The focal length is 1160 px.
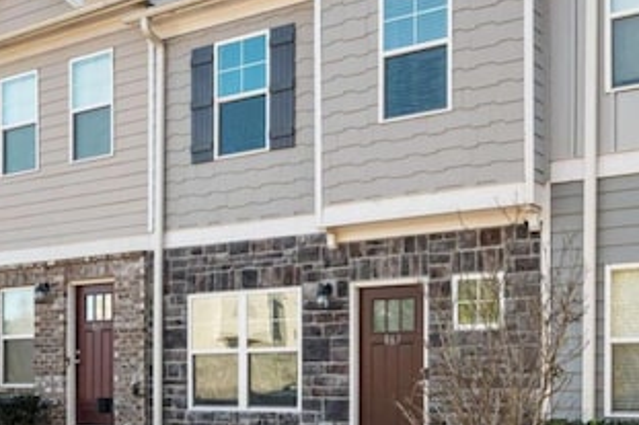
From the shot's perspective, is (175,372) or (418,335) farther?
(175,372)

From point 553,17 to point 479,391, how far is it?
4321mm

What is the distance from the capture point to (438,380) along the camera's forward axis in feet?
29.6

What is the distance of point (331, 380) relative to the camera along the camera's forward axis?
12577 mm

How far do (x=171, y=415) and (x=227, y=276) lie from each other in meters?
1.92

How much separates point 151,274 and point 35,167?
2783 millimetres

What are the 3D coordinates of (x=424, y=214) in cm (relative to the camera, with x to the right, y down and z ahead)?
(104, 2, 1152)

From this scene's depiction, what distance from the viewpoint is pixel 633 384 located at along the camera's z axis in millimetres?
10495

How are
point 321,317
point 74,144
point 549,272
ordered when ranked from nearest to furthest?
point 549,272
point 321,317
point 74,144

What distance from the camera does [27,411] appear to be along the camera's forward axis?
15.7 metres

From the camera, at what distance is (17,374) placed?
16.4 meters

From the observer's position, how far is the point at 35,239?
16.2m

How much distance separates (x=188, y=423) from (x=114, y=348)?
5.51ft

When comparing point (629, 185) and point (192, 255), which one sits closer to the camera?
point (629, 185)

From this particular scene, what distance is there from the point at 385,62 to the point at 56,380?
22.2ft

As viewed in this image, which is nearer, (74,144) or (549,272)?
(549,272)

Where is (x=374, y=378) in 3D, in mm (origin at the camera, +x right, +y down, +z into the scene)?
(583, 1742, 12336)

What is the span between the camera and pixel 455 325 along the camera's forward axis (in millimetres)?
10820

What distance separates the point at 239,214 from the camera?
13.7 metres

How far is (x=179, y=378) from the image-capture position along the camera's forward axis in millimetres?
14267

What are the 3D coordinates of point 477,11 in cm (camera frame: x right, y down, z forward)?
(153, -194, 1115)

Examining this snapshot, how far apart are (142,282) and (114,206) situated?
1.17m

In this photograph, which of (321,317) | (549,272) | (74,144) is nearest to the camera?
(549,272)
